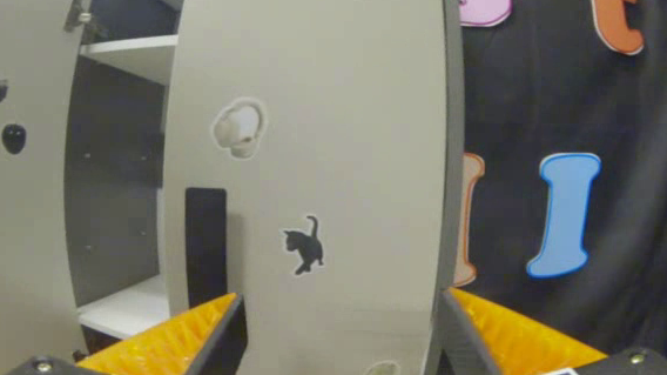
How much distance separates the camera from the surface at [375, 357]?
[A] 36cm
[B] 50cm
[A]
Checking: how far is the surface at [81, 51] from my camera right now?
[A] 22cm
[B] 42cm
[B]
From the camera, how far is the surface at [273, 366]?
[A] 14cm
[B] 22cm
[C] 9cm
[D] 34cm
[D]
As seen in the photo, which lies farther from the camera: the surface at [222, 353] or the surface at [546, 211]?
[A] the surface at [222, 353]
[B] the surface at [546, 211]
[B]
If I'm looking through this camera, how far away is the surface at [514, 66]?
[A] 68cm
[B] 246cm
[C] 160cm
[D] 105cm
[A]
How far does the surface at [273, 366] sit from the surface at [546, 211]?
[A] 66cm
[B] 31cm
[A]
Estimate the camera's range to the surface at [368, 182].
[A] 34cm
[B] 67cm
[A]
